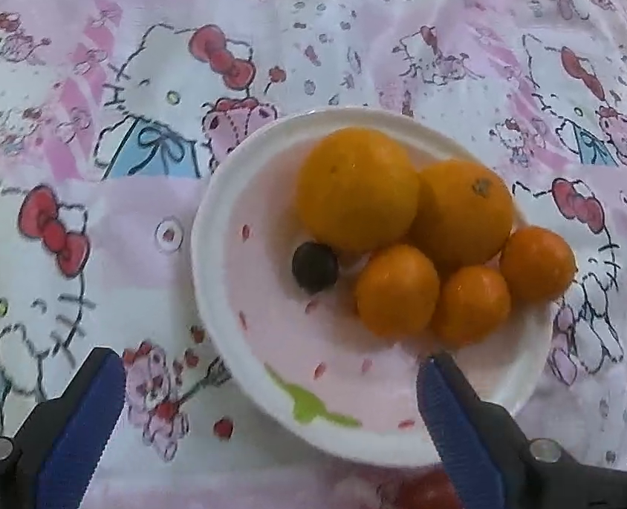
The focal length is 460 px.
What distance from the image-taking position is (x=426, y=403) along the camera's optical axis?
112 mm

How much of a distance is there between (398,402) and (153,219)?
151 millimetres

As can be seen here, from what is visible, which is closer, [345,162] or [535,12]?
[345,162]

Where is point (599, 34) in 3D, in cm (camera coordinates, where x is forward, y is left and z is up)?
(37.3, -30.8, 22.5)

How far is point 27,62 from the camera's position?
0.747 ft

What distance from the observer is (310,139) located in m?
0.251

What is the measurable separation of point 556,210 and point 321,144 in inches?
6.78

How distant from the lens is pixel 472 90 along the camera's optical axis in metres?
0.314

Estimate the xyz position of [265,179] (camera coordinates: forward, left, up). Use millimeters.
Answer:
(237, 25, 39)

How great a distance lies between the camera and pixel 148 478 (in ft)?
0.560

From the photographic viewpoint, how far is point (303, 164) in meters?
0.228

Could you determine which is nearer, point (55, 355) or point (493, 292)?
point (55, 355)

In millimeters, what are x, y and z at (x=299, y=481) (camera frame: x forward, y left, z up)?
(191, 5, -104)

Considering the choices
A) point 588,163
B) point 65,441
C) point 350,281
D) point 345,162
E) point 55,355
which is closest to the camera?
point 65,441

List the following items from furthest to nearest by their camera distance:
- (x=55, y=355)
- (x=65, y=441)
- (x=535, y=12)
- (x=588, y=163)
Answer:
(x=535, y=12) > (x=588, y=163) > (x=55, y=355) > (x=65, y=441)

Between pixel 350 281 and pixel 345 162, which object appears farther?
pixel 350 281

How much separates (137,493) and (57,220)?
133 mm

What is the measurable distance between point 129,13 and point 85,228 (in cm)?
17.9

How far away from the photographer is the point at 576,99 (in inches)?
13.05

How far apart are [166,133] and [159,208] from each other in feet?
0.157

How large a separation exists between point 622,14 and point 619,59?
140 mm

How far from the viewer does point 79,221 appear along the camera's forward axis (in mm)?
206

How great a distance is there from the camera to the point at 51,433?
74mm
